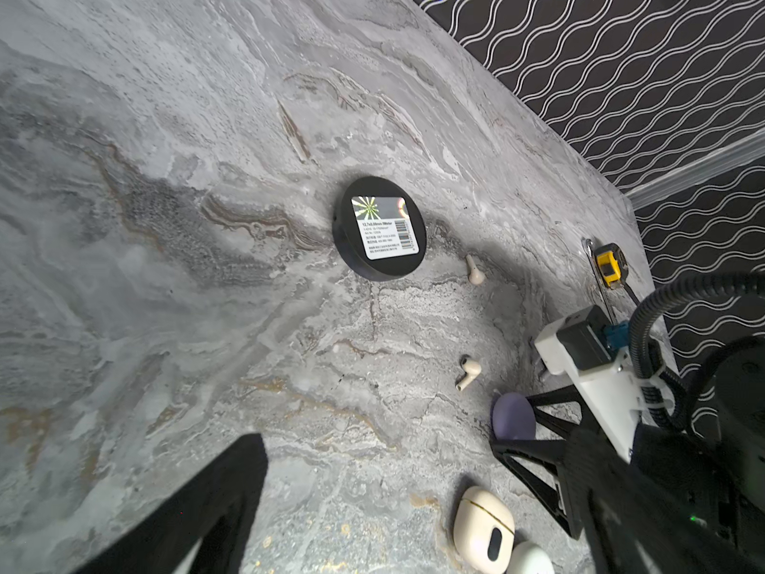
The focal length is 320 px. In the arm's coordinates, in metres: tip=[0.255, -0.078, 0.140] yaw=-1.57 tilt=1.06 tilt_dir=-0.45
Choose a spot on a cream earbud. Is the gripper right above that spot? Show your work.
Cream earbud: pixel (470, 365)
Spot straight below the gripper: (283, 443)
Offset right in the image ≈ 0.153 m
Offset up in the image ≈ 0.057 m
Image right, in the arm's axes = (cos(yaw), sin(yaw)) = (cos(-1.57), sin(-1.57)) = (0.001, -1.000)
Image up, in the arm's axes = (-sin(yaw), cos(yaw)) = (1.000, 0.001)
Move = offset right × image right + offset up × image up = 0.153 × (0.001, -1.000) + 0.057 × (1.000, 0.001) = (0.057, -0.153) m
Goal = tip + move = (0.255, -0.078) + (0.057, -0.153) = (0.312, -0.231) m
Length of the move = √(0.057² + (-0.153)²) = 0.163 m
Lined up (within 0.02 m)? 0.163 ≥ 0.02, so no
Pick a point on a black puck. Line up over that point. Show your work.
Black puck: pixel (377, 224)
Spot straight below the gripper: (283, 443)
Offset right in the image ≈ 0.041 m
Offset up in the image ≈ 0.147 m
Image right, in the arm's axes = (cos(yaw), sin(yaw)) = (cos(-1.57), sin(-1.57)) = (0.001, -1.000)
Image up, in the arm's axes = (-sin(yaw), cos(yaw)) = (1.000, 0.001)
Move = offset right × image right + offset up × image up = 0.041 × (0.001, -1.000) + 0.147 × (1.000, 0.001) = (0.147, -0.041) m
Goal = tip + move = (0.255, -0.078) + (0.147, -0.041) = (0.402, -0.119) m
Length of the move = √(0.147² + (-0.041)²) = 0.153 m
Already lined up (within 0.02 m)? 0.153 ≥ 0.02, so no
